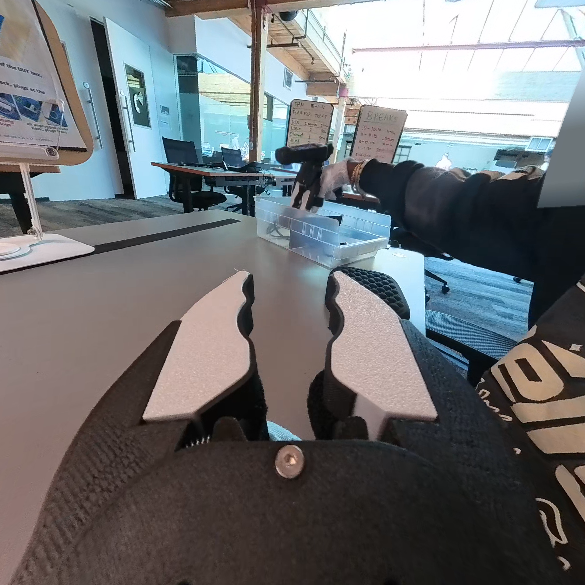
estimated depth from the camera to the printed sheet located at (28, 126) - 37.0 cm
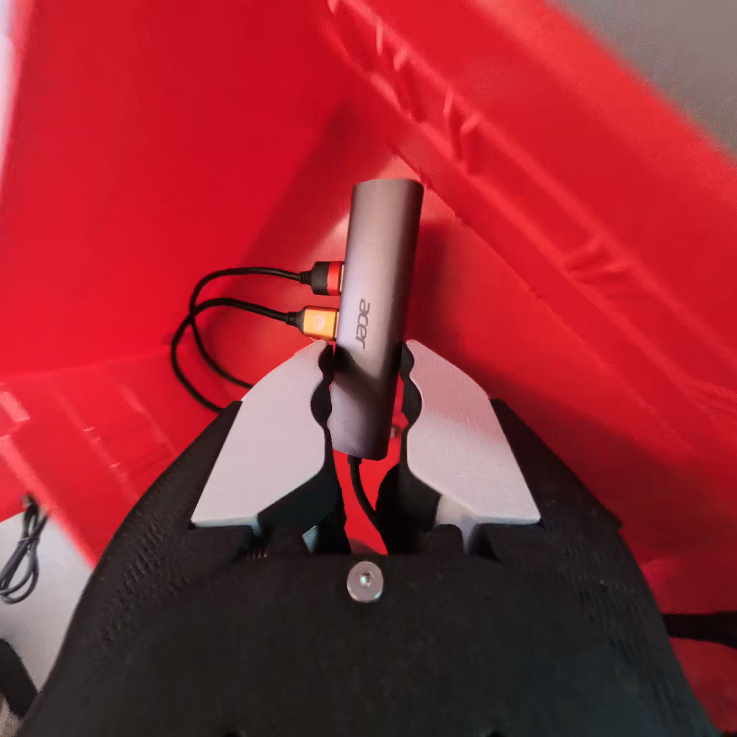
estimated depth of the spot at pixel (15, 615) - 54.0 cm
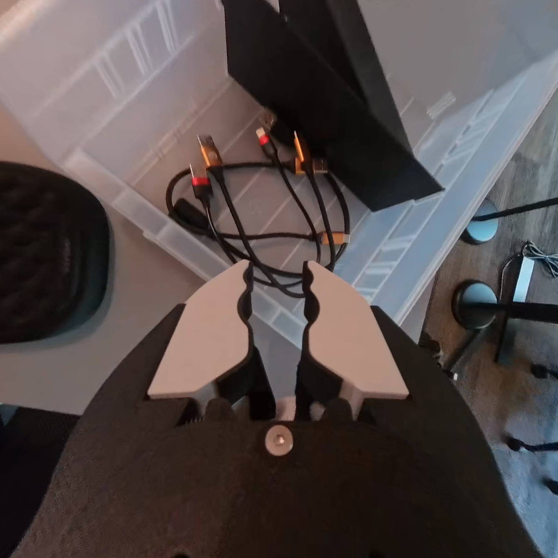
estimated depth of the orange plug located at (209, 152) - 19.0 cm
